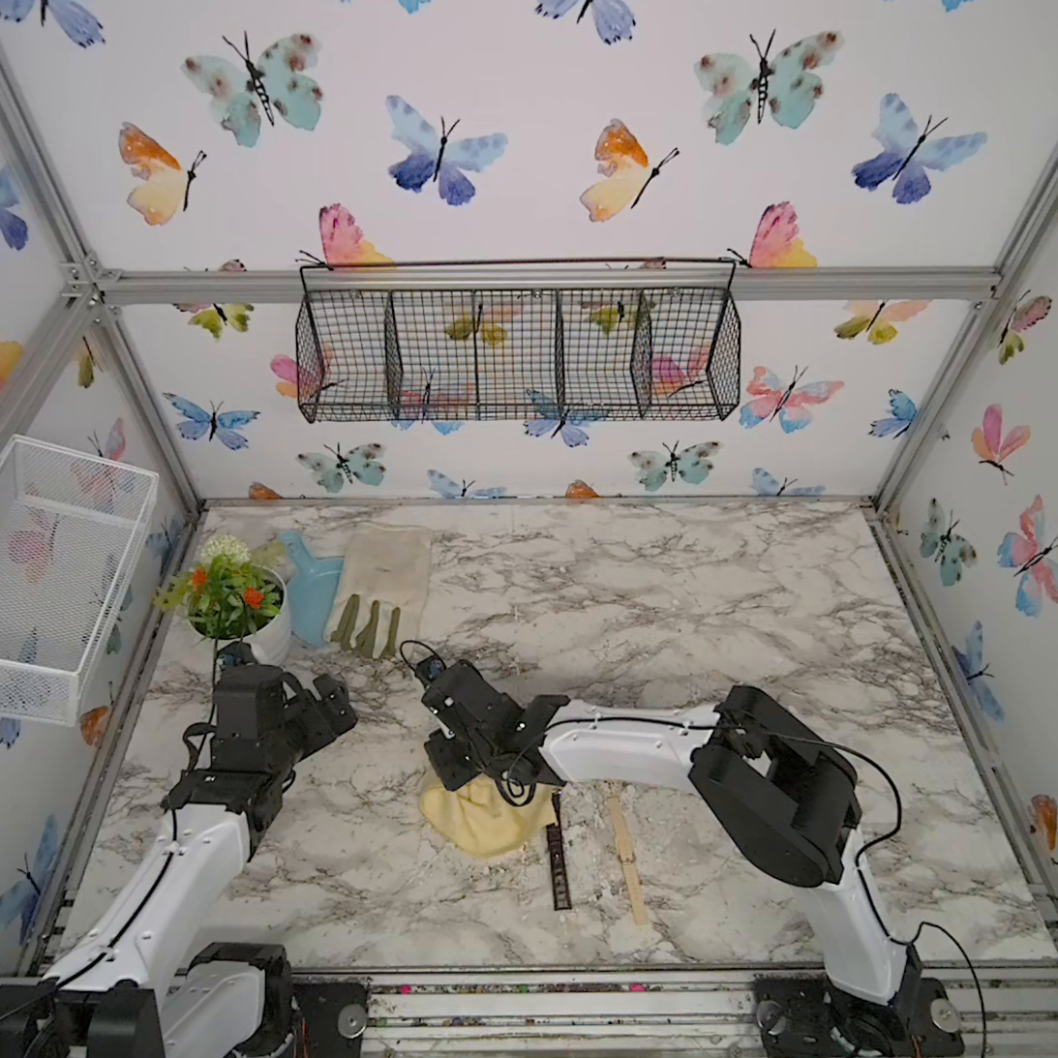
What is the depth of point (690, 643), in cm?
106.2
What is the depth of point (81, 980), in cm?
43.1
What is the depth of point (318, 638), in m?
1.05
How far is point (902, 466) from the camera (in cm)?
118.9
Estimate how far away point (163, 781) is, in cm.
92.7
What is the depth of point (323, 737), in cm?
78.5
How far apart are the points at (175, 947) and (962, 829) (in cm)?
87.6
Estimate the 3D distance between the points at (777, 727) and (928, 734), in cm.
55.0
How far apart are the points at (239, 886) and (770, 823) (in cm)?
62.3
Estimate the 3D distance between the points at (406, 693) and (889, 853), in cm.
63.1
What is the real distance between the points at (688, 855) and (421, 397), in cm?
73.8
